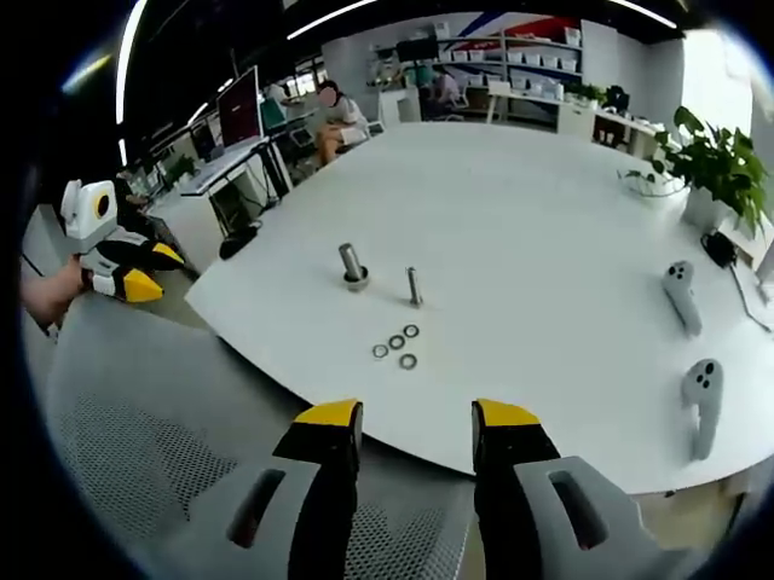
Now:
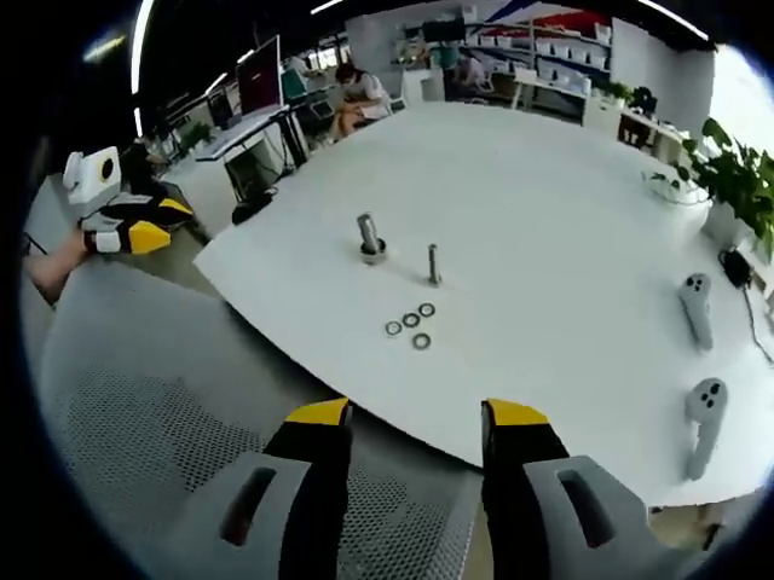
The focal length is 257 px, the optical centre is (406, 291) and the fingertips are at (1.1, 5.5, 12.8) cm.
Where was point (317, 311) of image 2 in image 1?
[305, 339]
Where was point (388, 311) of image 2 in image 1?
[374, 335]
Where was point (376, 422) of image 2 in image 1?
[369, 441]
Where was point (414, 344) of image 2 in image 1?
[401, 365]
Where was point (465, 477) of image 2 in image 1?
[457, 488]
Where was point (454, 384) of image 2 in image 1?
[441, 400]
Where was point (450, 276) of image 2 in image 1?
[431, 296]
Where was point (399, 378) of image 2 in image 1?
[388, 398]
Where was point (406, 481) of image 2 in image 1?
[400, 496]
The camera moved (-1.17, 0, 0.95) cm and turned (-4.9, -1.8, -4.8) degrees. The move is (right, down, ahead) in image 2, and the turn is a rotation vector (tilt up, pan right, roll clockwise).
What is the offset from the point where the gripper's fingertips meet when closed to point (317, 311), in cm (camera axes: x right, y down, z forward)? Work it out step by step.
In image 1: (305, 339)
Lens distortion: small
Without the rotation = (305, 339) rotated by (4.9, 1.8, 4.8) degrees = (313, 308)
Parallax in x = 313 - 317 = -4 px, too small to triangulate
Depth ≈ 30.6 cm
Right of the camera ≈ -11.1 cm
Down from the camera ≈ 2.5 cm
From the fingertips = (right, down, depth) - fingertips = (-11.1, 2.5, 30.6) - (1.1, 5.5, 12.8) = (-12.2, -3.0, 17.8) cm
Between the fingers? no
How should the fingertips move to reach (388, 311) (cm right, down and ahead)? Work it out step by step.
In image 1: (374, 335)
Lens distortion: small
Without the rotation = (374, 335) rotated by (4.9, 1.8, 4.8) degrees = (380, 310)
Parallax in x = 380 - 388 = -8 px, too small to triangulate
Depth ≈ 29.4 cm
Right of the camera = (x - centre x) × depth / focal length = (388 - 406) × 29.4 / 257 = -2.1 cm
Down from the camera = (y - centre y) × depth / focal length = (311 - 291) × 29.4 / 257 = 2.3 cm
From the fingertips = (right, down, depth) - fingertips = (-2.1, 2.3, 29.4) - (1.1, 5.5, 12.8) = (-3.2, -3.2, 16.6) cm
Between the fingers? no
